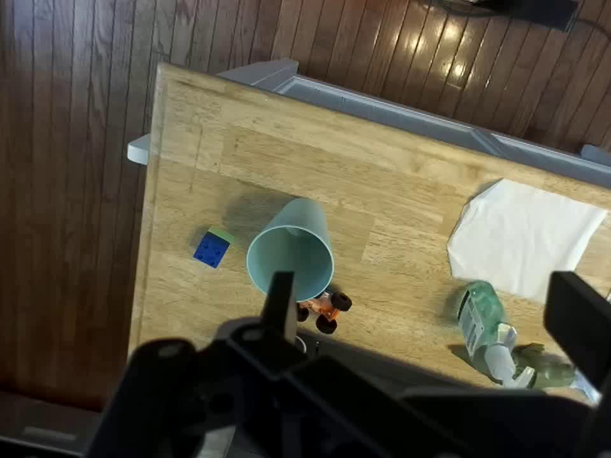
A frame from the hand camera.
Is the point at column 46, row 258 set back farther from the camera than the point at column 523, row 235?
yes

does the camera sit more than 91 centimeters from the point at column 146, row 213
no

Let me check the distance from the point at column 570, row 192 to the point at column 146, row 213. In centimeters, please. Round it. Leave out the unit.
53

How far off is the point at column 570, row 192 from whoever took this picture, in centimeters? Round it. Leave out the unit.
55

